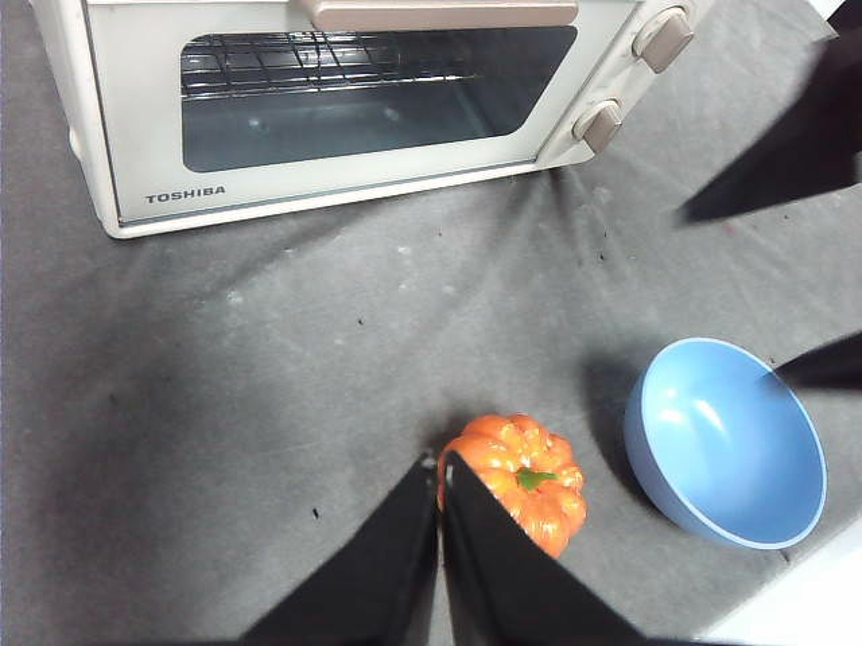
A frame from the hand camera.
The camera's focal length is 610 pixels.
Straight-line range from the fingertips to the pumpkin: 20 centimeters.
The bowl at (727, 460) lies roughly 37 centimeters from the fingertips.
